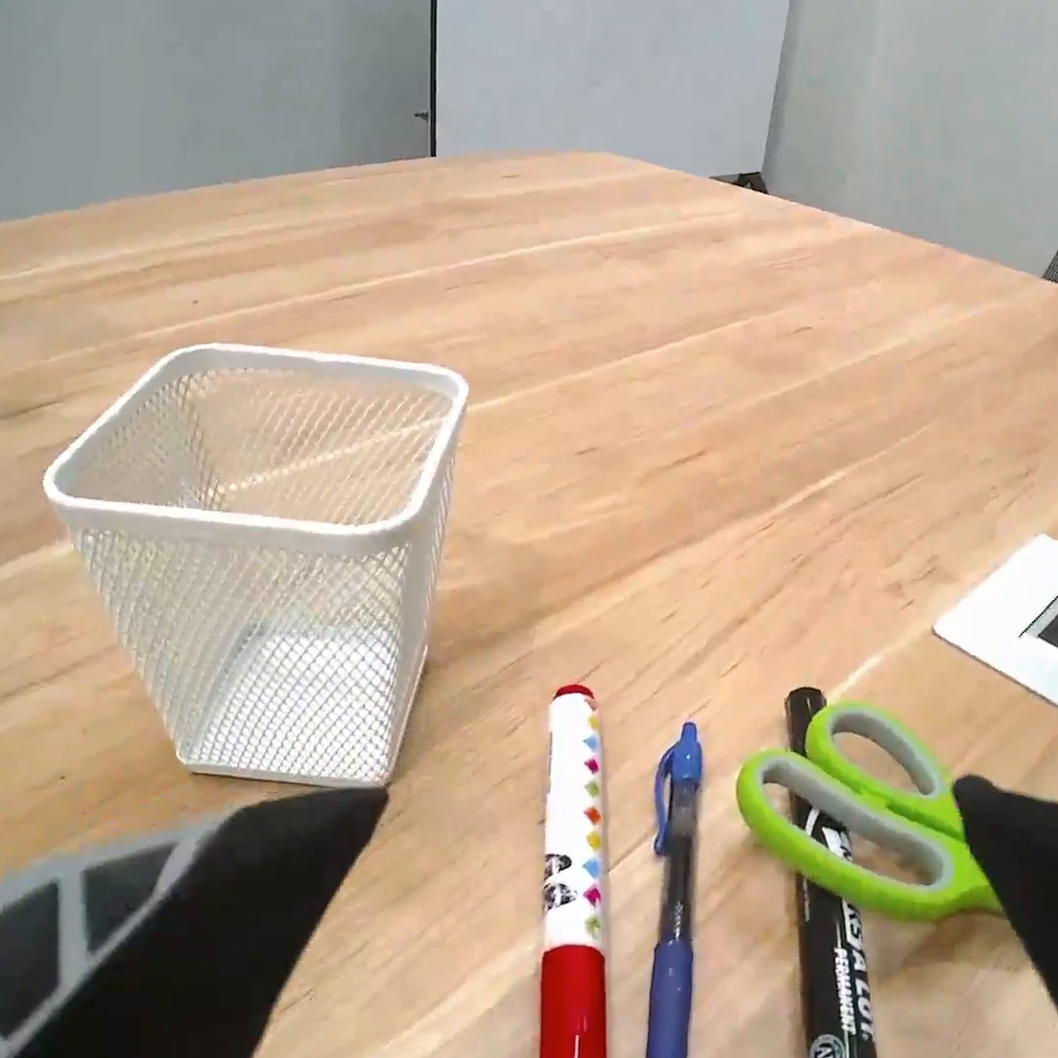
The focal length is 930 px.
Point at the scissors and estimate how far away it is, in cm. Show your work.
Location: (912, 819)
Opposite edges: (806, 737), (924, 921)
Span in the image = sqrt((924 - 806)^2 + (921 - 737)^2) = 219 px
Real span: about 6.7 cm
Depth = focal length * real span / span in the image = 930 * 6.7 / 219 = 28.5 cm
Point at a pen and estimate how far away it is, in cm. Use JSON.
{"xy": [682, 766], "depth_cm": 30.7}
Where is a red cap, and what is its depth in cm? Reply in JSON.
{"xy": [570, 971], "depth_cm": 23.4}
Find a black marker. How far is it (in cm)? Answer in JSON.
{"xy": [835, 991], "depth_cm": 23.7}
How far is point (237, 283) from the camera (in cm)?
62.7
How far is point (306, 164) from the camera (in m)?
2.135
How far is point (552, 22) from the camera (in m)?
2.143
